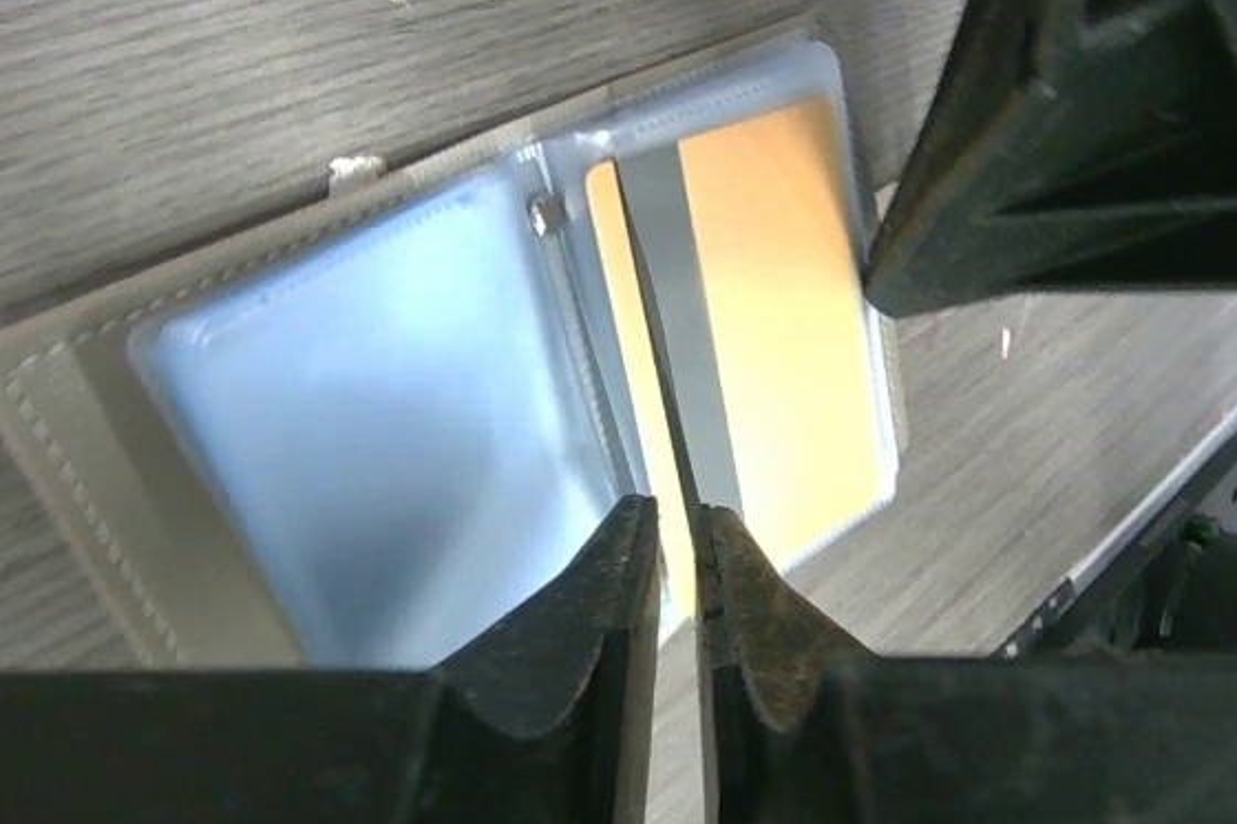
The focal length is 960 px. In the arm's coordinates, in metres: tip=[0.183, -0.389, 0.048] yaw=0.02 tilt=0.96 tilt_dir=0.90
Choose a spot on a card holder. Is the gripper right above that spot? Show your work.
Card holder: pixel (328, 420)
Where the gripper would land: (591, 496)
Offset right in the image ≈ -0.046 m
Offset up in the image ≈ 0.020 m
Image right, in the arm's axes = (cos(yaw), sin(yaw)) = (cos(0.02), sin(0.02)) = (1.000, 0.020)
Image up, in the arm's axes = (-sin(yaw), cos(yaw)) = (-0.020, 1.000)
Move = offset right × image right + offset up × image up = -0.046 × (1.000, 0.020) + 0.020 × (-0.020, 1.000) = (-0.046, 0.019) m
Goal = tip + move = (0.183, -0.389) + (-0.046, 0.019) = (0.137, -0.370) m
Length of the move = √((-0.046)² + 0.019²) = 0.050 m
Lined up (within 0.02 m)? 0.050 ≥ 0.02, so no
